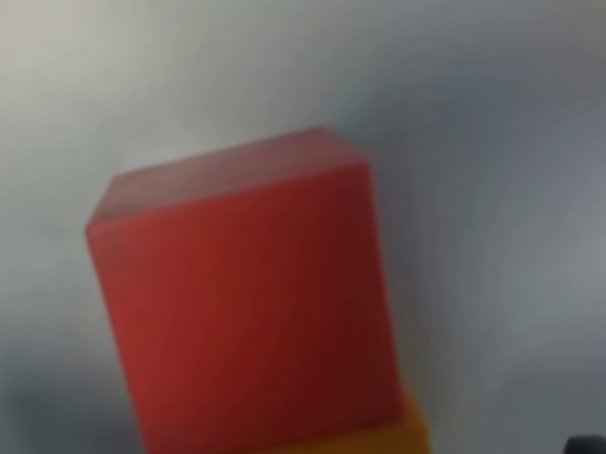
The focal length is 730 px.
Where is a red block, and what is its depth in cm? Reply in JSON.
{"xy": [236, 255], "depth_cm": 10.4}
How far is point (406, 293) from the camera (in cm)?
14.9
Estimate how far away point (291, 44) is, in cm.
13.4
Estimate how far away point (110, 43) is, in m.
0.131
